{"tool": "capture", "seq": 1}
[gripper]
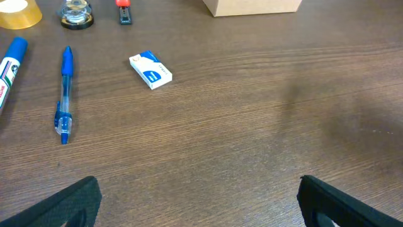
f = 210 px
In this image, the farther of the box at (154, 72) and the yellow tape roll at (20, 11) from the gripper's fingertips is the yellow tape roll.
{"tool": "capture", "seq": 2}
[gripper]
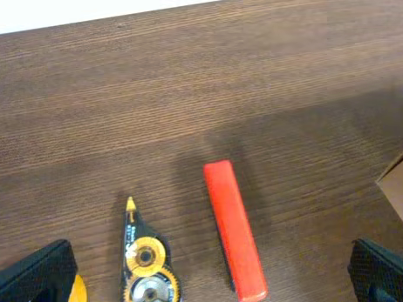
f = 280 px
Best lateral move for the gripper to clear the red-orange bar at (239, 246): left.
